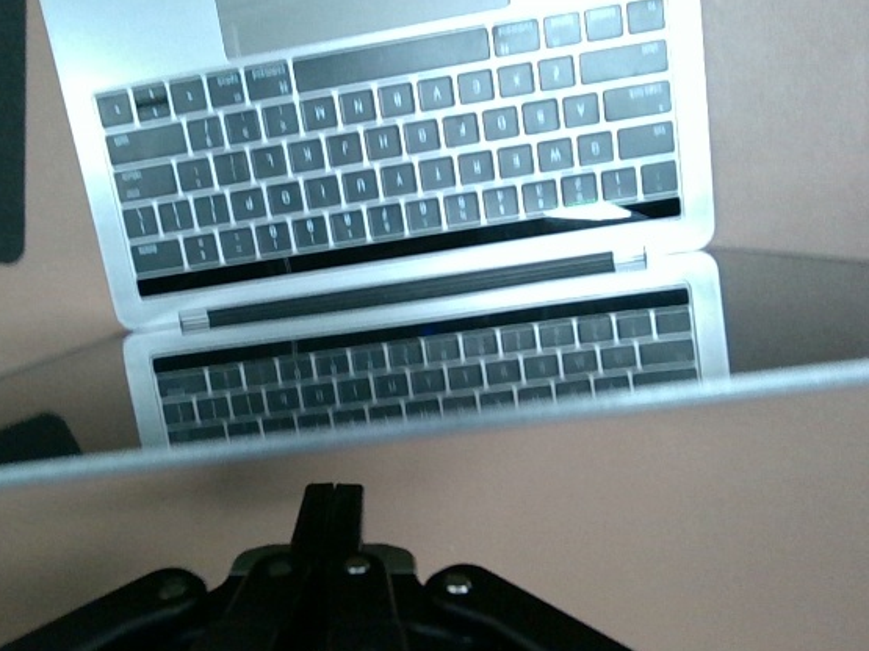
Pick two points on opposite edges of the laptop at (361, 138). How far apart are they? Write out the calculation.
Real size ≈ 30.5 cm
Edges: (78, 158), (706, 115)
Apparent size = sqrt((706 - 78)^2 + (158 - 115)^2) = 629 px
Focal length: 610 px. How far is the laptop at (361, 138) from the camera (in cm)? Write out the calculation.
Distance from the camera = focal length * real size / apparent size = 610 * 30.5 / 629 = 29.6 cm
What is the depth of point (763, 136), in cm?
28.6
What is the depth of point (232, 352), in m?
0.320
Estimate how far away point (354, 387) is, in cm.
31.7
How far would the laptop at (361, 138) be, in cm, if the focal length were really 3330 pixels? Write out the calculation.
Distance from the camera = focal length * real size / apparent size = 3330 * 30.5 / 629 = 161.5 cm
